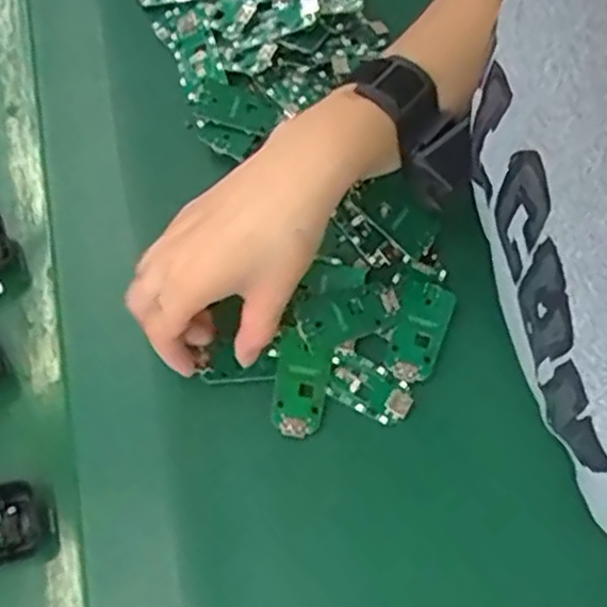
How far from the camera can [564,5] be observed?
271 millimetres

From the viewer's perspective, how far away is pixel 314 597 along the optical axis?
1.342 feet

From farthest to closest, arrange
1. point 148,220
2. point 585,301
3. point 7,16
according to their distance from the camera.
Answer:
point 148,220, point 7,16, point 585,301

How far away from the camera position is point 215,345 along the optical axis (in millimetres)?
447

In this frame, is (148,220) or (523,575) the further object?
(148,220)

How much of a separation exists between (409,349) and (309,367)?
63 mm

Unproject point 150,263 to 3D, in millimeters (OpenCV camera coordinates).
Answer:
(-83, -22, 401)

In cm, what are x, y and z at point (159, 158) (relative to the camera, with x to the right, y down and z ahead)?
(-11.9, -12.0, 61.5)

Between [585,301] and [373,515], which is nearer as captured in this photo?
[585,301]

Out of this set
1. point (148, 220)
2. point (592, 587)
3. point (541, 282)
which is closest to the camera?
point (541, 282)

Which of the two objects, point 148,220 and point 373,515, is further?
point 148,220

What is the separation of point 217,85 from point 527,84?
26.3cm

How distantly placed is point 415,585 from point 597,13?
0.305 meters

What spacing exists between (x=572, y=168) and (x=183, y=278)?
0.197 meters

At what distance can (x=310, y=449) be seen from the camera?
0.430 metres

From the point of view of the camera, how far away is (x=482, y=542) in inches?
16.33

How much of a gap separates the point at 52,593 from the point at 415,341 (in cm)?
25.2

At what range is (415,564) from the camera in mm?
414

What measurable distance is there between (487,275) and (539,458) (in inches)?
4.50

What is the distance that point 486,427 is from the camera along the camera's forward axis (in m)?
0.428

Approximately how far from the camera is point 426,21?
44.7cm

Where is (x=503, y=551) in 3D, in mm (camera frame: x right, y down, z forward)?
(112, 139, 412)

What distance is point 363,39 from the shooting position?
0.529 m
